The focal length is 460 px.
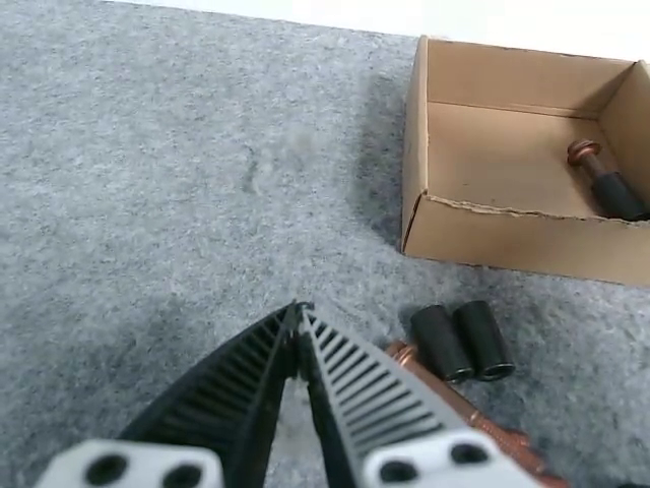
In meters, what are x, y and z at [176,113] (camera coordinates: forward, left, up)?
(0.331, 0.109, 0.094)

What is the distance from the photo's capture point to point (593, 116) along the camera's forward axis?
0.34 m

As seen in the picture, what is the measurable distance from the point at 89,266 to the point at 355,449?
0.696ft

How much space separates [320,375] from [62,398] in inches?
6.17

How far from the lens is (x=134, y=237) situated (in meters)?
0.26

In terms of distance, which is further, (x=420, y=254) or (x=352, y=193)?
(x=352, y=193)

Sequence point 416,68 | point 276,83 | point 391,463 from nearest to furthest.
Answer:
point 391,463, point 416,68, point 276,83

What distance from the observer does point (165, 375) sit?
0.684ft

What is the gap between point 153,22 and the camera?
41.0 cm

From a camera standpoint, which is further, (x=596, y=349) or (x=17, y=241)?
(x=17, y=241)

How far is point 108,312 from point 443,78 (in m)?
0.27

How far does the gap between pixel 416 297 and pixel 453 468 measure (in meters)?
0.17

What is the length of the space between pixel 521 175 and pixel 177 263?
22.1 cm

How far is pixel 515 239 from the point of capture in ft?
0.76

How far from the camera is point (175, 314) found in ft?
0.75

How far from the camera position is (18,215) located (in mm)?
265

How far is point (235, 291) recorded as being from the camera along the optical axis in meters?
0.24

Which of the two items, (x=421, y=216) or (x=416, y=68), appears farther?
(x=416, y=68)

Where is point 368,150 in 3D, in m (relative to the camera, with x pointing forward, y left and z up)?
(0.312, -0.028, 0.063)

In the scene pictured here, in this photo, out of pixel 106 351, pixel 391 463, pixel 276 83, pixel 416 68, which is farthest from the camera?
pixel 276 83

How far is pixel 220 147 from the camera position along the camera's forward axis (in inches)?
12.15

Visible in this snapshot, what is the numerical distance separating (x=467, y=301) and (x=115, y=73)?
313 mm

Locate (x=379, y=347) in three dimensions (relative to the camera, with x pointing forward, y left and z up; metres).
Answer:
(0.221, -0.025, -0.050)
